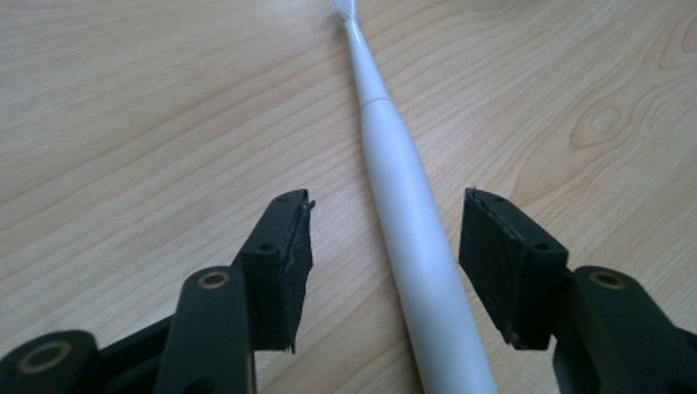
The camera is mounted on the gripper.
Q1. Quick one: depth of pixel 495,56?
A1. approx. 21.0 cm

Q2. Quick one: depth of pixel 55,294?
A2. approx. 13.6 cm

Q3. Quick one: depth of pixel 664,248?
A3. approx. 17.4 cm

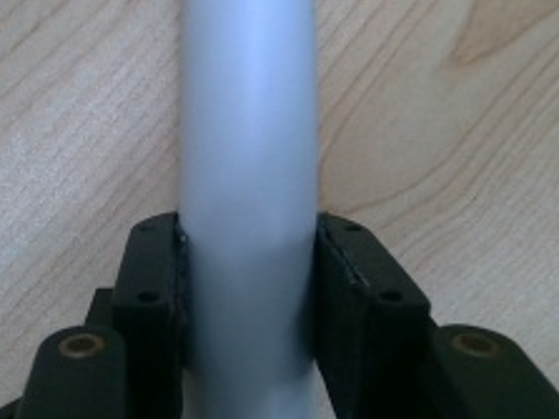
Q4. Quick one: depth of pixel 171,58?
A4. approx. 11.0 cm

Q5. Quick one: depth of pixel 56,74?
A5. approx. 10.4 cm

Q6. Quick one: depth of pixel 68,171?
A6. approx. 10.4 cm

